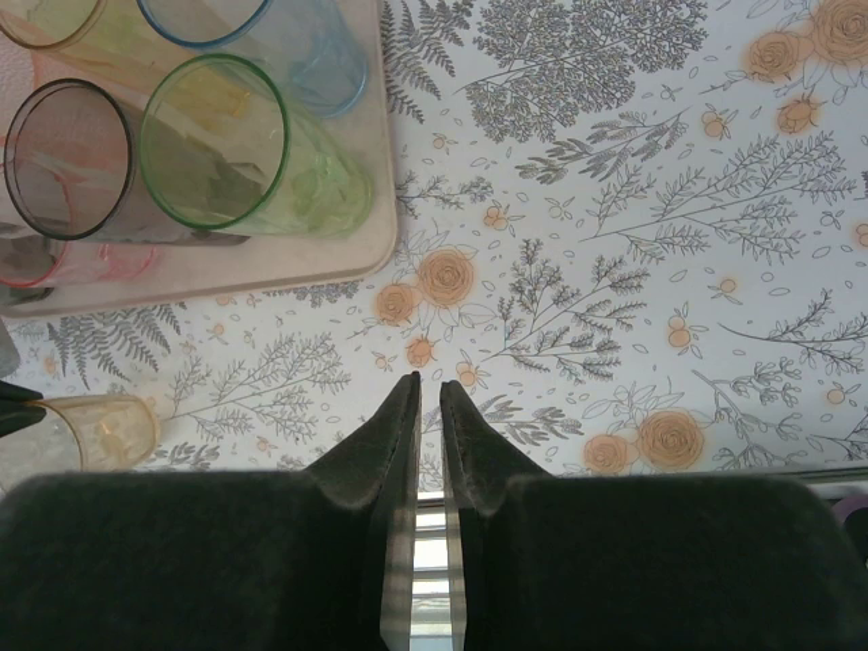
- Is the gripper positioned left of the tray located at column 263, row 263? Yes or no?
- no
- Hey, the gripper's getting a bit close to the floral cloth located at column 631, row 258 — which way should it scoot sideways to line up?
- right
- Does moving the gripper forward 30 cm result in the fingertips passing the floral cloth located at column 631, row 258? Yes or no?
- yes
